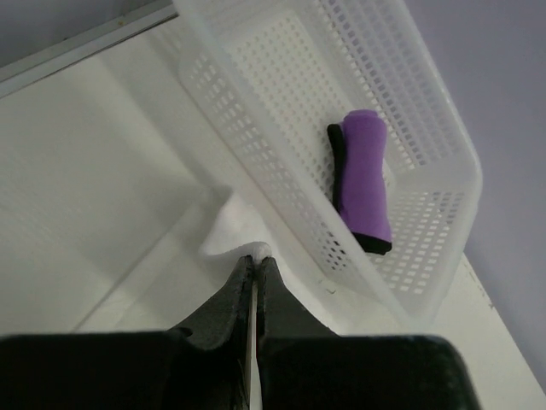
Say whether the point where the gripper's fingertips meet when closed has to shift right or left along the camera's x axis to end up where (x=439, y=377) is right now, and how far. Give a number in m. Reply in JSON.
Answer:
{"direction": "right", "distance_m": 0.023}

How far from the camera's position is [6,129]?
0.713 ft

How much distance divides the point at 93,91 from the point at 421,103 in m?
0.354

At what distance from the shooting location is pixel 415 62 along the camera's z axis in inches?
15.04

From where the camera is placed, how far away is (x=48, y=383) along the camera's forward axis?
30 mm

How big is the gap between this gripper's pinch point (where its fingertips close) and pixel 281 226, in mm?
196

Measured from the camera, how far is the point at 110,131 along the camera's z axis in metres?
0.256

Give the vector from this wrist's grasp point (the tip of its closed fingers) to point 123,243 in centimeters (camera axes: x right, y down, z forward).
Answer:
(-10.9, 0.3, 10.2)

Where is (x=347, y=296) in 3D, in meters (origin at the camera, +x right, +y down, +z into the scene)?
(0.081, 0.104, 0.387)

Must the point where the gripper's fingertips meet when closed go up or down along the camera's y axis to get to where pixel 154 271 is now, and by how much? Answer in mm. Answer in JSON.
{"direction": "down", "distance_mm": 25}

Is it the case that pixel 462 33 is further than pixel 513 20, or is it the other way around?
pixel 462 33

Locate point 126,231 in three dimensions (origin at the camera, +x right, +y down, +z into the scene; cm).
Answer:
(-11.6, 1.8, 25.3)

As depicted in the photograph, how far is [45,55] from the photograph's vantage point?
0.245 m

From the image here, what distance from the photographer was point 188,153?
0.293 m

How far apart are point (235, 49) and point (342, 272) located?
24.7 centimetres

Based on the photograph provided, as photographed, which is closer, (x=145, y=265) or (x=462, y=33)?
(x=145, y=265)

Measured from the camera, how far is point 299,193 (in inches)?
10.62

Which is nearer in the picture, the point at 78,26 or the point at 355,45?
the point at 78,26

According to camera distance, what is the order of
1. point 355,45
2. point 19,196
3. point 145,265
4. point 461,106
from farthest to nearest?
1. point 461,106
2. point 355,45
3. point 145,265
4. point 19,196

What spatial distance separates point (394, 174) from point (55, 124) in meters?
0.395

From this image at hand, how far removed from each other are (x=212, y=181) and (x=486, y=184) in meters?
0.414

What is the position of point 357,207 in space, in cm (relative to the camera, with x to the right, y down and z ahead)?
(8.5, 0.0, 35.5)

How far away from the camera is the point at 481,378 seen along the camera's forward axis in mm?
549

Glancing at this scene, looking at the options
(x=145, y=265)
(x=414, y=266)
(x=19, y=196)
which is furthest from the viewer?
(x=414, y=266)

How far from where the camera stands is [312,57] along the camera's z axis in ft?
1.324

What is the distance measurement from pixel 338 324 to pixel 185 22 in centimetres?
32.2

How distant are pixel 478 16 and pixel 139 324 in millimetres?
459
